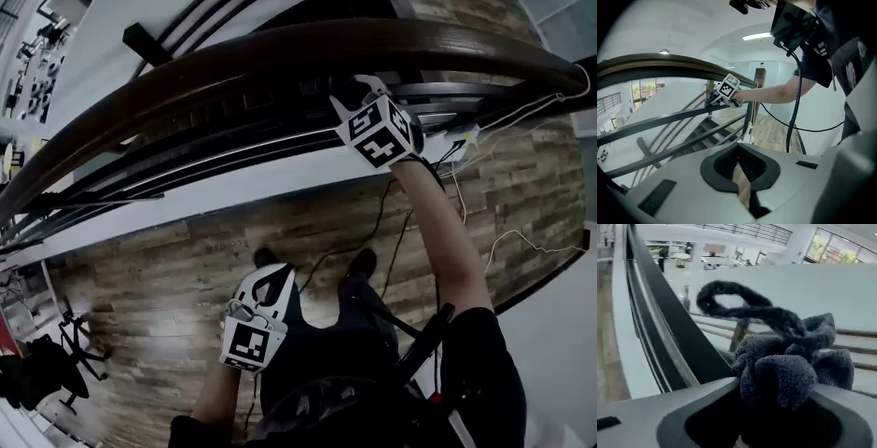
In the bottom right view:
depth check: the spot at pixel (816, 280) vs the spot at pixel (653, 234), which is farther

spot at pixel (653, 234)

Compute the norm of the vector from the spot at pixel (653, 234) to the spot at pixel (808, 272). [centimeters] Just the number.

446

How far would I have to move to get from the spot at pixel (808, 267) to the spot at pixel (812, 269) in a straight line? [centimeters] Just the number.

5

